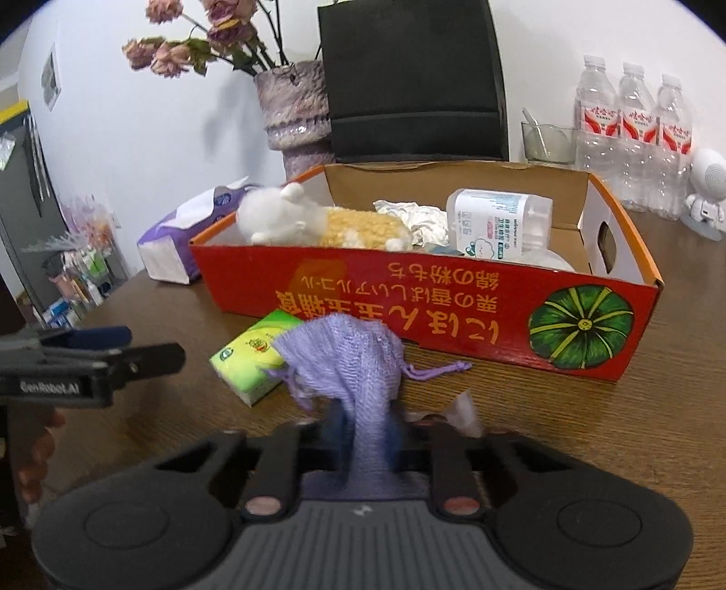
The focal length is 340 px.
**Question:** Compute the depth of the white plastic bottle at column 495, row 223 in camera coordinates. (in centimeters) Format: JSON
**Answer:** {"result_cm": 23.6}

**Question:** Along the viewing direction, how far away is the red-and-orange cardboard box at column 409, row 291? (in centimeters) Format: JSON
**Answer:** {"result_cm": 18.7}

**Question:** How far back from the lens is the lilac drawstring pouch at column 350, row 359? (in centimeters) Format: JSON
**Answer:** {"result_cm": 15.0}

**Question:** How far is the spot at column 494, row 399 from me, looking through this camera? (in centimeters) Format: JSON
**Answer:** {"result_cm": 17.5}

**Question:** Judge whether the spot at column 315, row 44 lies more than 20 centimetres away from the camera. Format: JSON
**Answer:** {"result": true}

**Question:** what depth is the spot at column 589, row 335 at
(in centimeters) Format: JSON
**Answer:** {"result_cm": 15.2}

